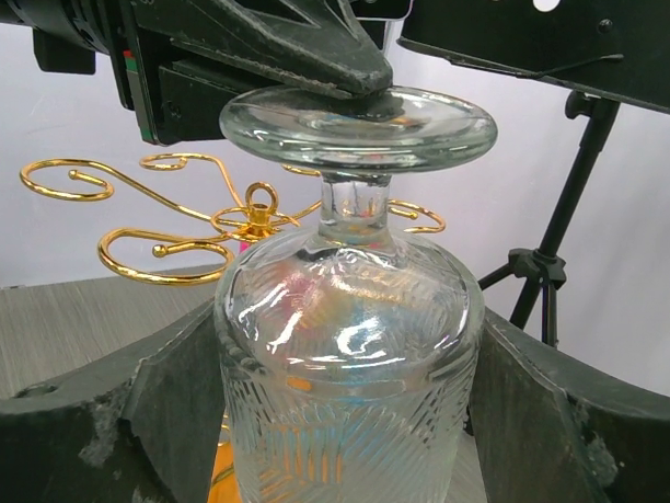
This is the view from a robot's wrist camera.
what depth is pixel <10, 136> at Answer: 69.7 centimeters.
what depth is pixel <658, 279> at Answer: 61.8 centimeters.
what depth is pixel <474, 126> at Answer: 8.9 centimeters.
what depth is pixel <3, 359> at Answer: 59.0 centimeters.
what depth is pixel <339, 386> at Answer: 9.6 centimeters.
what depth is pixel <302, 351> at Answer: 9.7 centimeters.
